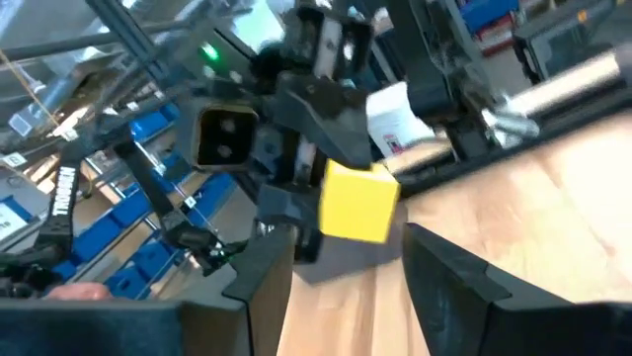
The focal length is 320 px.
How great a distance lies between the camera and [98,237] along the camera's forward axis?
2.94 m

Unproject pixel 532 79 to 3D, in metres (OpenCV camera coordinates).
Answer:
(1.355, -0.632, 1.986)

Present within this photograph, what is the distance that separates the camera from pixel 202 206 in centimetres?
378.0

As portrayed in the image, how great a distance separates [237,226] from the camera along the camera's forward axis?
124.56 inches

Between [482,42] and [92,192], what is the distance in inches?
165.29

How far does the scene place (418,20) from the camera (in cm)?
41.8

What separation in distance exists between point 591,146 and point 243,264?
47.9 cm

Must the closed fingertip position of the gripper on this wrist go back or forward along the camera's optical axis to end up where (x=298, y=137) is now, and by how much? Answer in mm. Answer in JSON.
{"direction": "forward", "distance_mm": 108}

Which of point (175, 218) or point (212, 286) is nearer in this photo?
point (212, 286)

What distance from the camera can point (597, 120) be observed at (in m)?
0.42

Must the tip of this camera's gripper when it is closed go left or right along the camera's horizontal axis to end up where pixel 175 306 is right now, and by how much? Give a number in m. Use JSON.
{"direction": "left", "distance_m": 0.027}

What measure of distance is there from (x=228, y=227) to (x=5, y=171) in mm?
2126

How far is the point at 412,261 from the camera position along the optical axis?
0.309ft

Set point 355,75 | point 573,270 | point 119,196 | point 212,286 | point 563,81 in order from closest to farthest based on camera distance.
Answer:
point 212,286 < point 355,75 < point 573,270 < point 563,81 < point 119,196

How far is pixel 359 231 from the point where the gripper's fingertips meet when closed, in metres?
0.04

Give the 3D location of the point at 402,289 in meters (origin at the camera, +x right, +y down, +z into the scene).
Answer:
(0.104, 0.132, 0.388)

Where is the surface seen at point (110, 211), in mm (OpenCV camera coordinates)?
(-2005, 297, 3076)

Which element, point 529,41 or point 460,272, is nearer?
point 460,272

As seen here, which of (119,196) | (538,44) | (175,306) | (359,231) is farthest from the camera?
(119,196)

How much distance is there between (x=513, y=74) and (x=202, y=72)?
2.87 meters

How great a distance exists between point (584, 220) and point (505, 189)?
0.11 m

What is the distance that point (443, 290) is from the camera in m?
0.08

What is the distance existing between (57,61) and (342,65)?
17.241 feet

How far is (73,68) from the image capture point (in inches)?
163.37

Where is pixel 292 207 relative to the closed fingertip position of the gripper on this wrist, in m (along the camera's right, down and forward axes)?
(-0.025, -0.002, 0.086)

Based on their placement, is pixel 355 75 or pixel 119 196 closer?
pixel 355 75

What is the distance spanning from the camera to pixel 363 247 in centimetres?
44.2
